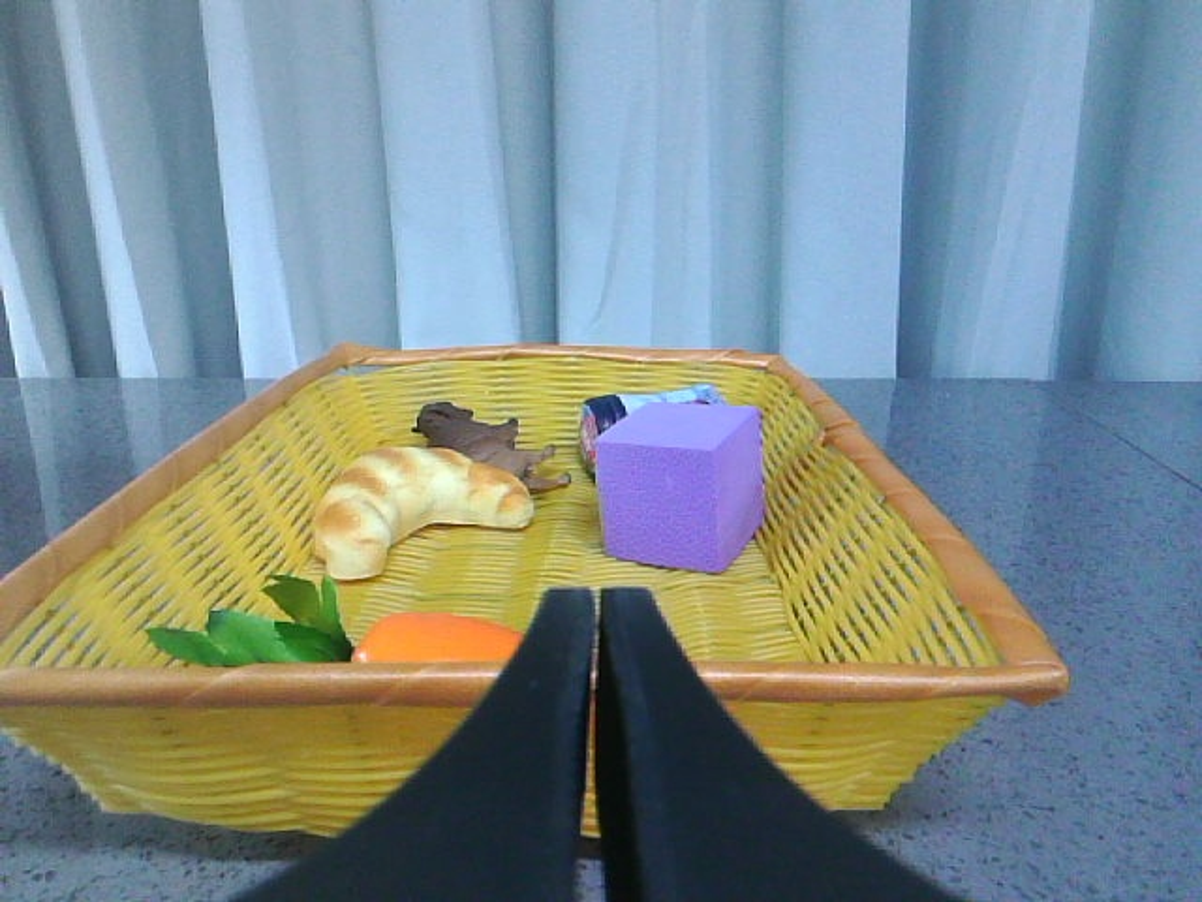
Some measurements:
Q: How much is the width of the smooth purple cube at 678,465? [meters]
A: 0.081 meters
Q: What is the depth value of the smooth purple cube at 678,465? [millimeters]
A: 403 millimeters
